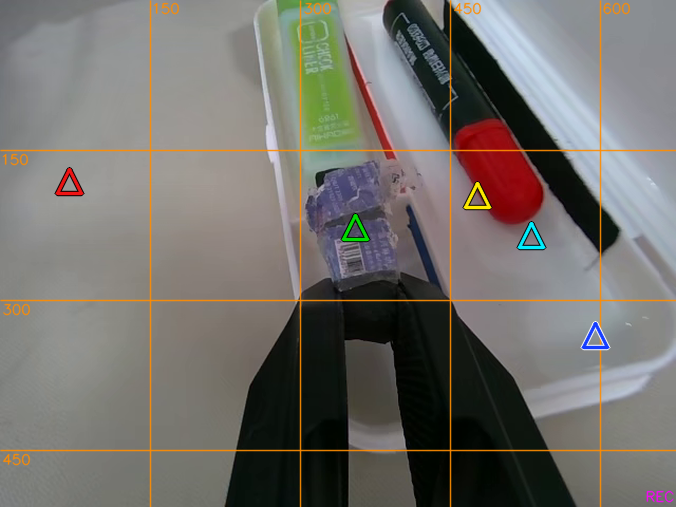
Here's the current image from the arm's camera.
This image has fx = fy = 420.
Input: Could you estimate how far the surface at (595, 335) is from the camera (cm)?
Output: 10.9
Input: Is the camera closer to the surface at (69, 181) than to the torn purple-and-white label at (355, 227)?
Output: No.
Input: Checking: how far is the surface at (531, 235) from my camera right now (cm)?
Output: 13.0
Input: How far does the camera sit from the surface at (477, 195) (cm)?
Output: 14.2
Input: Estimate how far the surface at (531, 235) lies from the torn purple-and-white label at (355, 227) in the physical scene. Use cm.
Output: 6.7
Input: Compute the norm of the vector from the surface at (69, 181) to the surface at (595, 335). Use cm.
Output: 20.7
